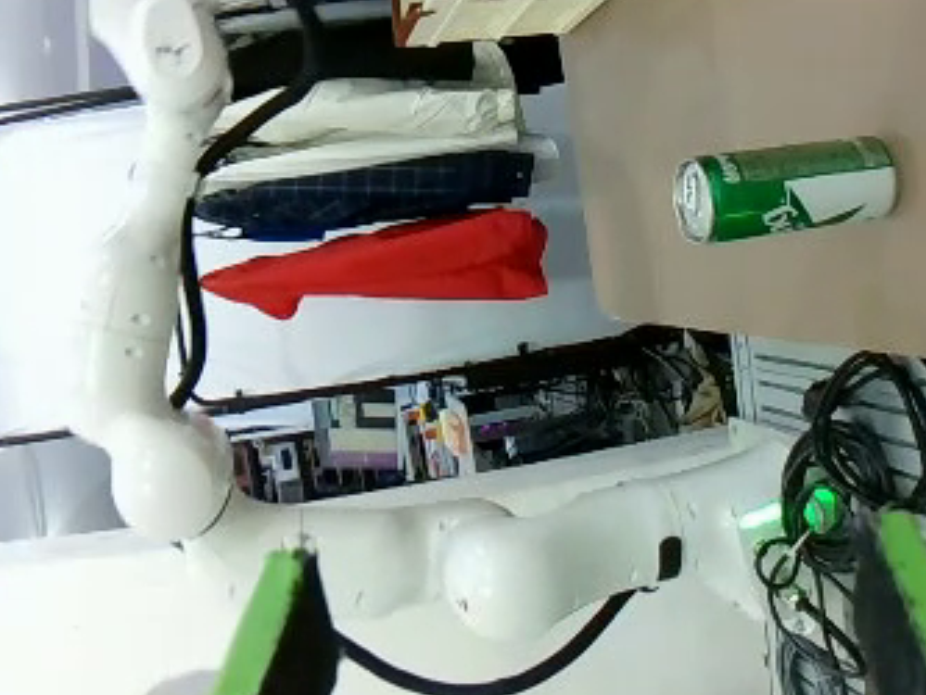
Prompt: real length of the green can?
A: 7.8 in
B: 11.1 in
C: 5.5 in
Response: C

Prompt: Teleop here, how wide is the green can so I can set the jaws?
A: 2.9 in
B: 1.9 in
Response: B

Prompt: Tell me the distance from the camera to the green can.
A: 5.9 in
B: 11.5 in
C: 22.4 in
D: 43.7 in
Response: C

